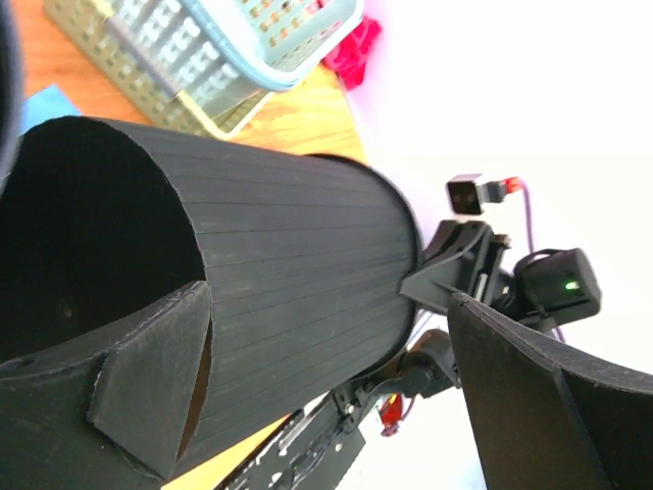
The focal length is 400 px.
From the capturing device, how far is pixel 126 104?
1.379ft

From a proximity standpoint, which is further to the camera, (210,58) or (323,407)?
(323,407)

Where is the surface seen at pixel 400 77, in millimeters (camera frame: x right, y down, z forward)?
(133, -336, 776)

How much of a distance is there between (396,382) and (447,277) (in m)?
0.24

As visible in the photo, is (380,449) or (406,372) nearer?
(406,372)

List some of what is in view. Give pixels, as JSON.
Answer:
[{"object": "container", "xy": [286, 276]}]

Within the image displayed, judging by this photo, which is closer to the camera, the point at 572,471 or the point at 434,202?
the point at 572,471

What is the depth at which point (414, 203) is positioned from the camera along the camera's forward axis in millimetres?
844

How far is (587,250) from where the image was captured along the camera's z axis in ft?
2.24

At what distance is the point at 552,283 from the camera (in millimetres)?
411

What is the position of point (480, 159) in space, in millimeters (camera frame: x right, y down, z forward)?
(275, -166, 740)

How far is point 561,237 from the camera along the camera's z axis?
0.70 meters

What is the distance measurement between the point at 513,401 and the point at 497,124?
706 mm

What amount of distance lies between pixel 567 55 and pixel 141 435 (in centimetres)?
74.8

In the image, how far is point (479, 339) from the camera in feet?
0.38

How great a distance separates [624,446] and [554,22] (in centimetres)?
73.4

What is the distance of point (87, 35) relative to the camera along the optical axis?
1.256 ft

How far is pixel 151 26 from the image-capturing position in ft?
1.15
